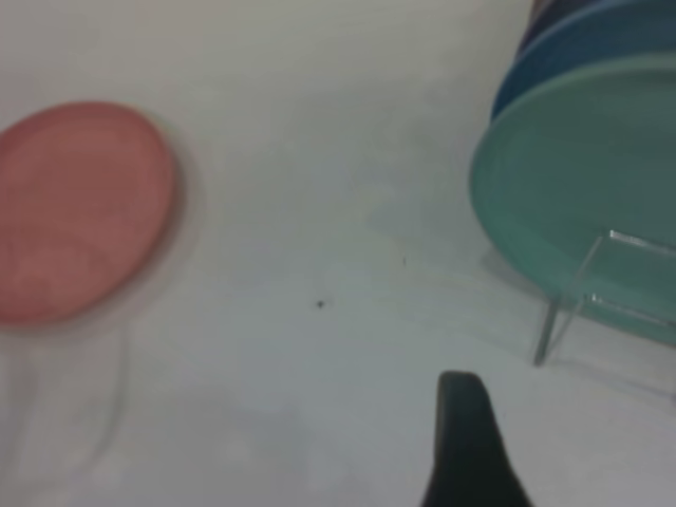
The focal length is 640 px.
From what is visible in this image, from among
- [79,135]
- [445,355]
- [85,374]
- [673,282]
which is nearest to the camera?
[673,282]

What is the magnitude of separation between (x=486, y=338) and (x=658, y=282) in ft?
0.34

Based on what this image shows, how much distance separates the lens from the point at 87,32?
0.64 meters

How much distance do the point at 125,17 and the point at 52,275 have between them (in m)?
0.29

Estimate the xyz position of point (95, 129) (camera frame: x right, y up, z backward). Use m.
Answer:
(-0.204, 0.112, -0.557)

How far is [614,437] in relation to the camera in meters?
0.37

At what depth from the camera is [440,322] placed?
1.386ft

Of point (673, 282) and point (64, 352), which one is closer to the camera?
point (673, 282)

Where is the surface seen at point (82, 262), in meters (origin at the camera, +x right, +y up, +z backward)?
(-0.193, -0.003, -0.500)

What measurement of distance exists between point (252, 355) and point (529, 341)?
18.2 centimetres

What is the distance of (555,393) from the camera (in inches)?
15.21

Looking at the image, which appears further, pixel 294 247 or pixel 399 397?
pixel 294 247

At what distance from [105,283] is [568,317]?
1.075 feet

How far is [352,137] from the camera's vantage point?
0.51m

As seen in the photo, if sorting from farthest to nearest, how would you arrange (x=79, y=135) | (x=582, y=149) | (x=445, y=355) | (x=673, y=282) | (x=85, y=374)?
(x=79, y=135) → (x=85, y=374) → (x=445, y=355) → (x=673, y=282) → (x=582, y=149)

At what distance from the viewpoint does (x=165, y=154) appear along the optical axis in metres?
0.52

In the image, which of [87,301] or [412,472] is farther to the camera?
[87,301]

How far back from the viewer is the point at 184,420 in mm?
427

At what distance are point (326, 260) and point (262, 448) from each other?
0.14m

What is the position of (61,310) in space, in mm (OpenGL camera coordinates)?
(-199, -38, -477)

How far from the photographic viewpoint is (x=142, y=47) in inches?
24.28

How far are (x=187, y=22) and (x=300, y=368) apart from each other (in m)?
0.38

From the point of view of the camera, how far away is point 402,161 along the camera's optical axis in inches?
19.32
